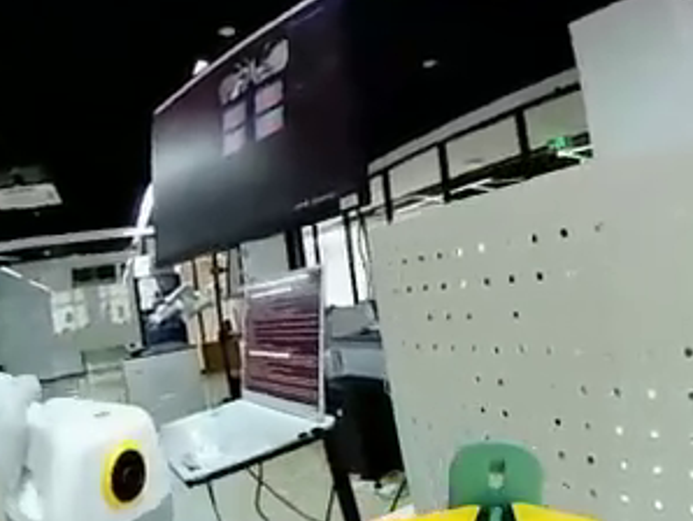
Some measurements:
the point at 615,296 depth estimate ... 0.257 m.
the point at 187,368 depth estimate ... 4.344 m.
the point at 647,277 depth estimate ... 0.237 m.
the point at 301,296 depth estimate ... 0.844 m.
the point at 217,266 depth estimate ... 4.636 m.
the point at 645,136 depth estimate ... 2.320 m.
